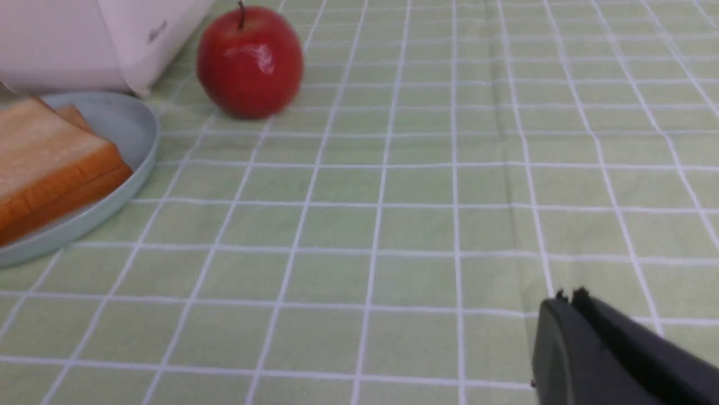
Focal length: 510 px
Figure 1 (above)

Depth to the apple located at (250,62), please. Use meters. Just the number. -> 0.364
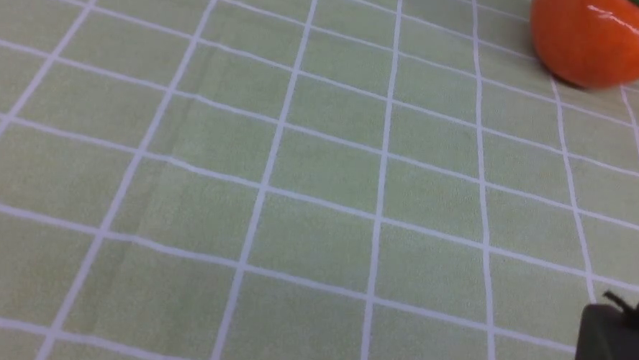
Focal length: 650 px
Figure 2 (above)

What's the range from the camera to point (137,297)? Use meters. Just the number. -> 0.208
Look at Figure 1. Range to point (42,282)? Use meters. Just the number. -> 0.295
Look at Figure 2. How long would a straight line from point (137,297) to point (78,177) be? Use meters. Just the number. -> 0.053
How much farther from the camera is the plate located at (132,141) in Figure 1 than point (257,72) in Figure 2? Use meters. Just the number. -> 0.087
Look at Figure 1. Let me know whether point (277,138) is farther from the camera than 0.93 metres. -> no
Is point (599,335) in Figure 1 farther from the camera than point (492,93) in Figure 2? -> no
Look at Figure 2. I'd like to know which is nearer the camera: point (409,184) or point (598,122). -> point (409,184)
